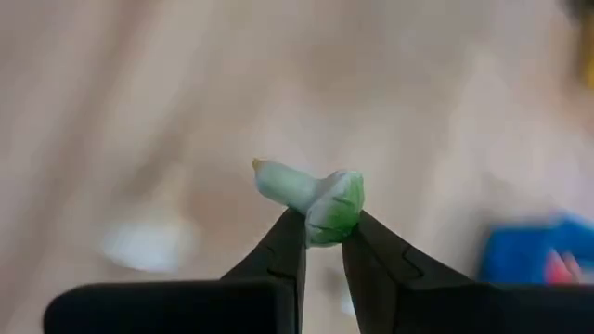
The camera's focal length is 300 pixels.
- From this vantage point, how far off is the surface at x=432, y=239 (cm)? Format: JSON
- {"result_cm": 24}
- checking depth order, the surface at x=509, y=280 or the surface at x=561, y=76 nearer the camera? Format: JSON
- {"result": "surface at x=509, y=280"}
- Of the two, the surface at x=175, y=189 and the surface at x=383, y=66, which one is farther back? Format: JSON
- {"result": "surface at x=383, y=66"}
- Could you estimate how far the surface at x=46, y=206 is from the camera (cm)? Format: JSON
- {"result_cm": 18}
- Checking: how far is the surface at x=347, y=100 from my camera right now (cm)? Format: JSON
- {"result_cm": 23}
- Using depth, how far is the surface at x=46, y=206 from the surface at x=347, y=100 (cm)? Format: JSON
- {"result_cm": 21}
